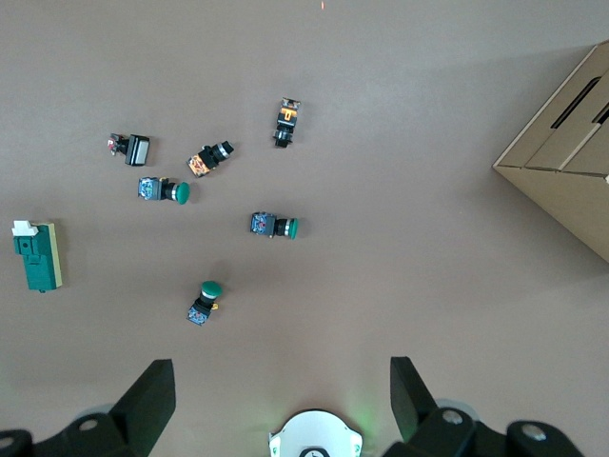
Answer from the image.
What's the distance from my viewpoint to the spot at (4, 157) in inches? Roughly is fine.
~25 in
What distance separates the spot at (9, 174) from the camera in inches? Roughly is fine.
~26 in
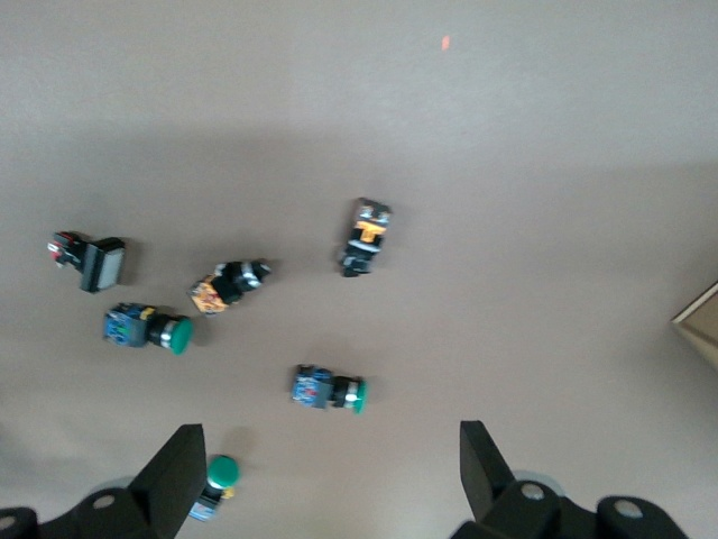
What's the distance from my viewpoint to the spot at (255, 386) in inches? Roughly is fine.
~19 in
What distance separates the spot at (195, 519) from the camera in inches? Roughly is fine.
~22 in
